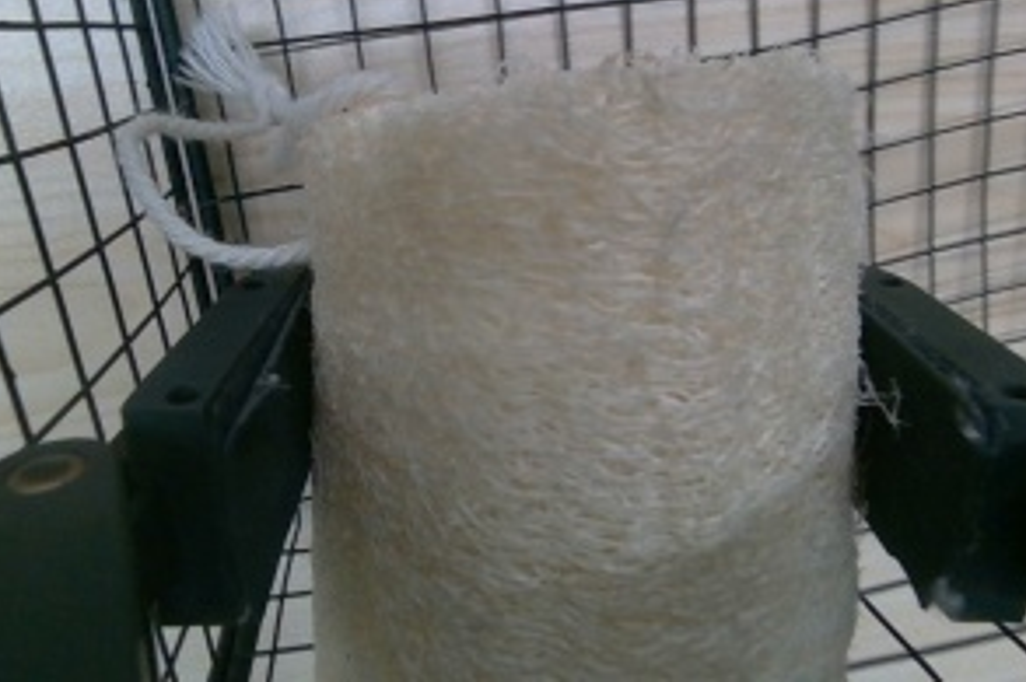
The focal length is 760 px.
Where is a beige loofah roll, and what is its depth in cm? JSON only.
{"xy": [586, 232], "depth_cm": 6.3}
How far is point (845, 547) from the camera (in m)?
0.080
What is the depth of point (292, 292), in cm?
8.8
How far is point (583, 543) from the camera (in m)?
0.067
